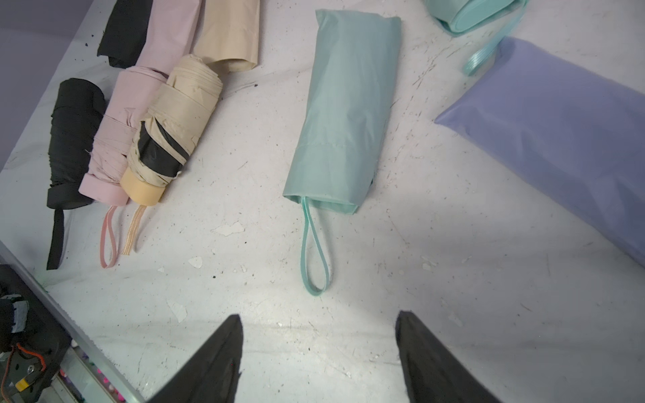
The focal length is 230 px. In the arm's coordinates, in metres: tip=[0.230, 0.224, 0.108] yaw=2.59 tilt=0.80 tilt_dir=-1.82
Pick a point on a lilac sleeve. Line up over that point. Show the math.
Lilac sleeve: at (559, 133)
Spot straight below the gripper: (353, 302)
Offset right in the image ~ 0.131 m
Offset up in the image ~ 0.096 m
Image right, in the arm's axes = (cos(yaw), sin(yaw)) = (cos(2.59), sin(2.59)) = (-0.852, 0.524)
Image up, in the arm's axes = (-sin(yaw), cos(yaw)) = (-0.524, -0.852)
Move = offset right * image right + offset up * image up = 0.131 * (-0.852, 0.524) + 0.096 * (-0.524, -0.852) = (-0.162, -0.013) m
Goal = tip + move = (0.230, 0.224) + (-0.162, -0.013) = (0.068, 0.211) m
Distance to move = sqrt((-0.162)**2 + (-0.013)**2) = 0.163 m
Lined up to begin with (within 0.02 m)? 0.163 >= 0.02, so no
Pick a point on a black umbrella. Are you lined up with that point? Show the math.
Black umbrella: at (73, 139)
Spot straight below the gripper: (353, 302)
Offset right in the image ~ -0.356 m
Offset up in the image ~ 0.172 m
Image right, in the arm's axes = (cos(yaw), sin(yaw)) = (cos(2.59), sin(2.59)) = (-0.852, 0.524)
Image up, in the arm's axes = (-sin(yaw), cos(yaw)) = (-0.524, -0.852)
Move = offset right * image right + offset up * image up = -0.356 * (-0.852, 0.524) + 0.172 * (-0.524, -0.852) = (0.213, -0.333) m
Goal = tip + move = (0.230, 0.224) + (0.213, -0.333) = (0.443, -0.109) m
Distance to move = sqrt(0.213**2 + (-0.333)**2) = 0.395 m
Lined up (within 0.02 m)? 0.395 >= 0.02, so no
